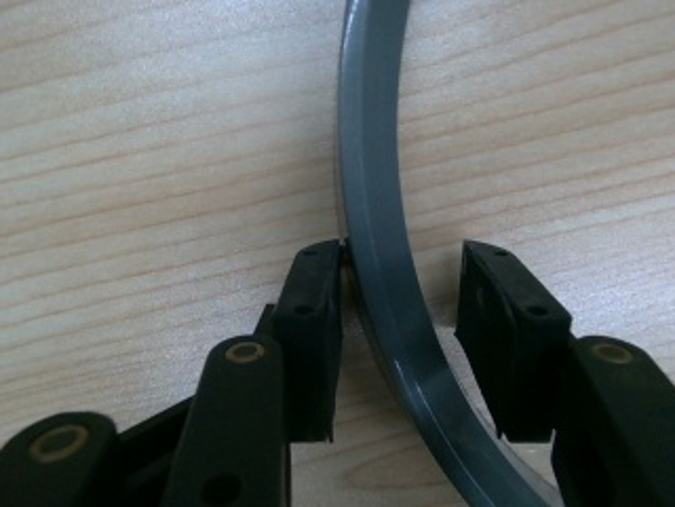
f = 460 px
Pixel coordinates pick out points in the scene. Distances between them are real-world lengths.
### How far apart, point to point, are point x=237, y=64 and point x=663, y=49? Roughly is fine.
5 inches

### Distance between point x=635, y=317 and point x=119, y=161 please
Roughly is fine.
6 inches

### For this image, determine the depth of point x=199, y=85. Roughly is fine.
5 inches

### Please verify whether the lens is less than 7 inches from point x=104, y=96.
yes

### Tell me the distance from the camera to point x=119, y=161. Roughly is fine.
5 inches

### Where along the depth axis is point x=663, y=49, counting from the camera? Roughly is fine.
5 inches

